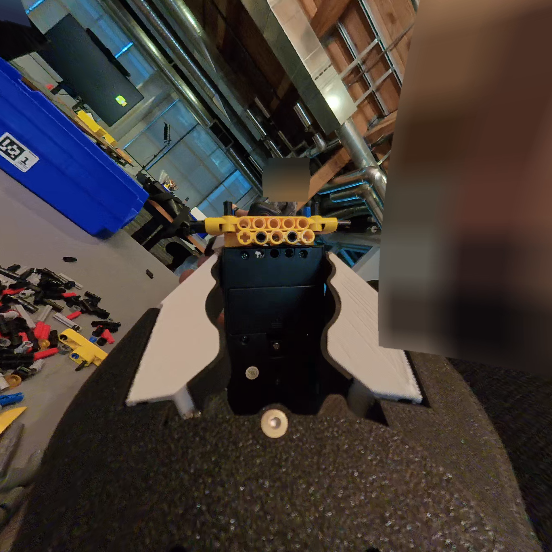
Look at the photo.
How far into the scene is the surface at <283, 24>, counting from the camera?
6.8 ft.
Check whether the distance from the camera to the surface at <274, 70> exceeds 8 ft. (Y/N)
Y.
Is the surface at <134, 435> more than 0.33 ft from where the picture was taken? (Y/N)
N.
Taking depth into account, what's the distance between the surface at <19, 326> and the surface at <274, 70>?
14.5 ft.
Please report the distance between the lens and the surface at <380, 91>.
8.8 ft.
Which is nearer to us in this shot, the surface at <219, 435> or the surface at <79, 70>?
The surface at <219, 435>.
Estimate the distance between the camera and the surface at <19, 326>.
0.5 ft.
